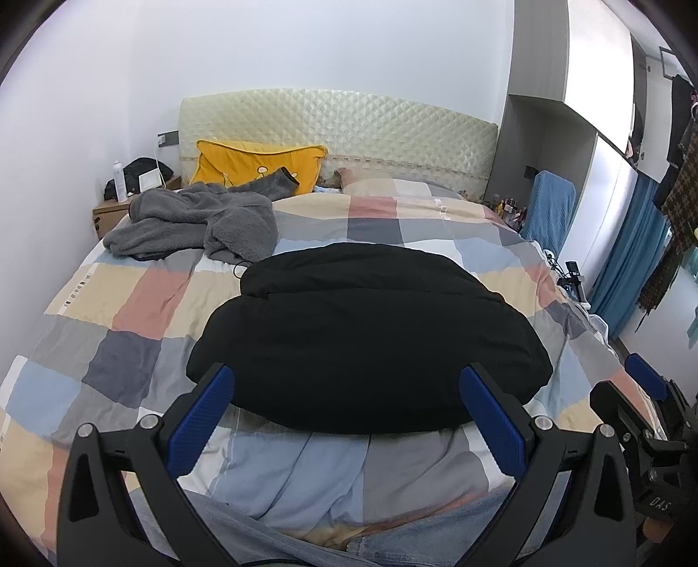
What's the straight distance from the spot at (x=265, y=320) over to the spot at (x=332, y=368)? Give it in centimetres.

10.4

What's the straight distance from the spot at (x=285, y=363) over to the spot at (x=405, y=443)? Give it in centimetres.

21.0

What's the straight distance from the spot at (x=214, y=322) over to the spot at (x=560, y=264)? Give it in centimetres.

172.1

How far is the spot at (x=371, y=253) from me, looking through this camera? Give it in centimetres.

44.8

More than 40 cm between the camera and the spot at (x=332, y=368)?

No.

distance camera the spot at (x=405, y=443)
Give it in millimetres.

332

